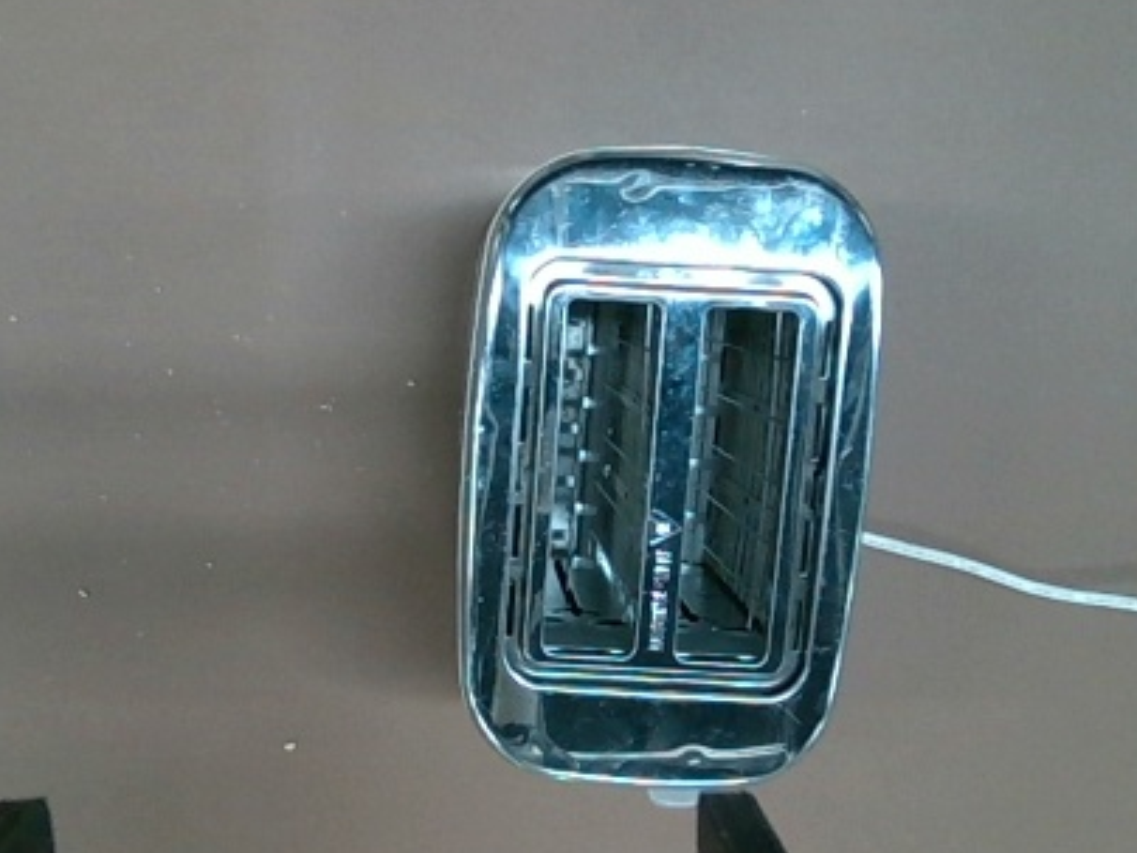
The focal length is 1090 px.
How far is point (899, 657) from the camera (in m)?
0.609
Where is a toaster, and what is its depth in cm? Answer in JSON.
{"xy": [674, 482], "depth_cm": 41.9}
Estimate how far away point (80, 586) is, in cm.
60.1
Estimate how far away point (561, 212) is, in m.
0.403
